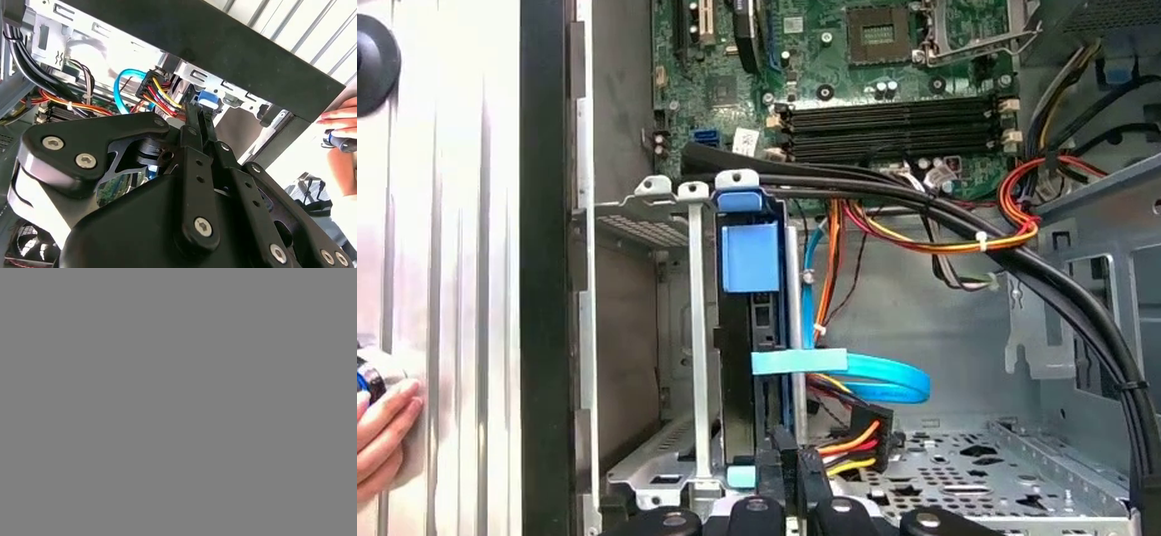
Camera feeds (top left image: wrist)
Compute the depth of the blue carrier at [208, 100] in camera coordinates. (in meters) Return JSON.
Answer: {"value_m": 0.175}
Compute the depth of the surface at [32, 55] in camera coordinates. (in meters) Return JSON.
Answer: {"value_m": 0.248}
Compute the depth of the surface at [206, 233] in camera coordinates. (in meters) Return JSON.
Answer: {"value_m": 0.062}
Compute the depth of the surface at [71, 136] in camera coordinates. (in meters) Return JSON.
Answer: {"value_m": 0.078}
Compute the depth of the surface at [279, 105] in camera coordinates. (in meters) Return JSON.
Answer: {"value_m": 0.170}
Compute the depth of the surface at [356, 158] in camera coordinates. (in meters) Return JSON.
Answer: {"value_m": 0.647}
